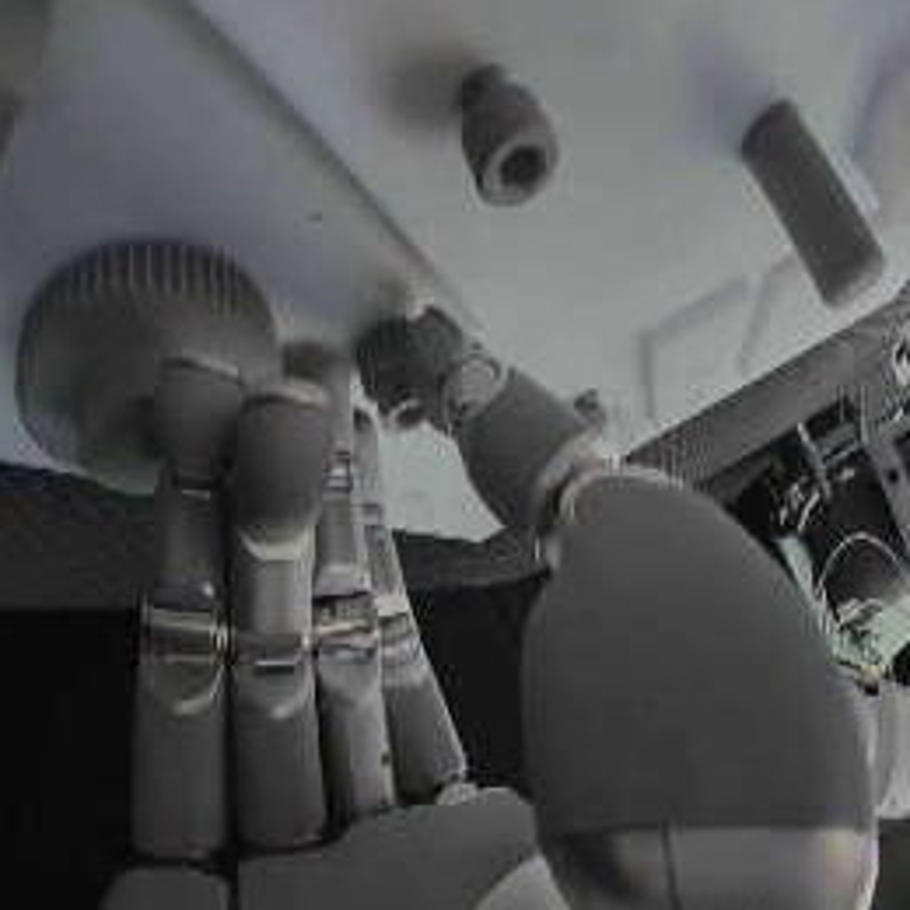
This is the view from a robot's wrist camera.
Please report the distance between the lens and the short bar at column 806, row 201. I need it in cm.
7.8 centimetres
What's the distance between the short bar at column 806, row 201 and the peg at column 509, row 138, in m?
0.073 metres
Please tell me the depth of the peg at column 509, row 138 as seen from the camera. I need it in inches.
2.1 inches
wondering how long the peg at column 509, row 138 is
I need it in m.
0.018 metres
